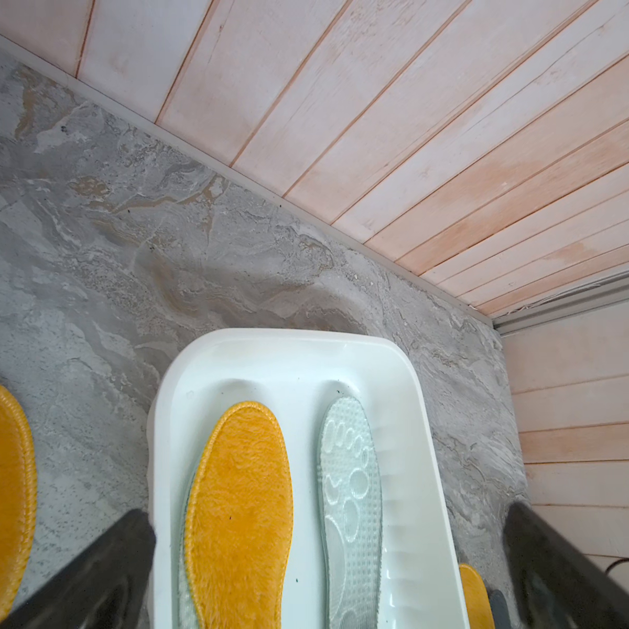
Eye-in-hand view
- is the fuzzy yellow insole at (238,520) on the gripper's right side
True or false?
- False.
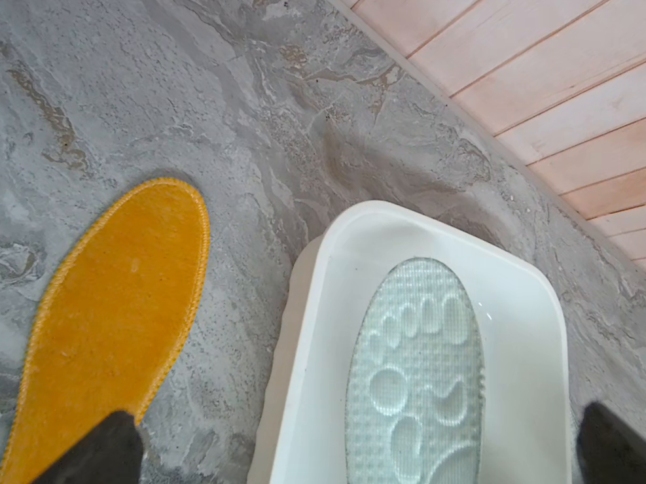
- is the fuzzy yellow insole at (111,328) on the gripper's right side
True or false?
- False.
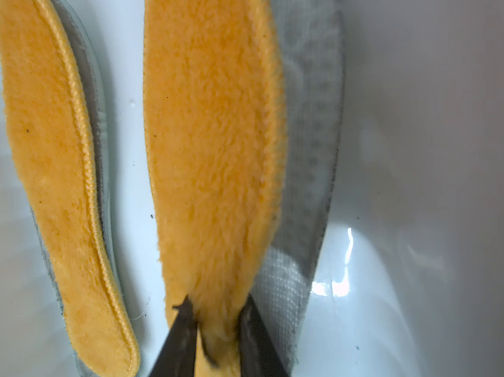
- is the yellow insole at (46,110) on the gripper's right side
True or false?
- False.
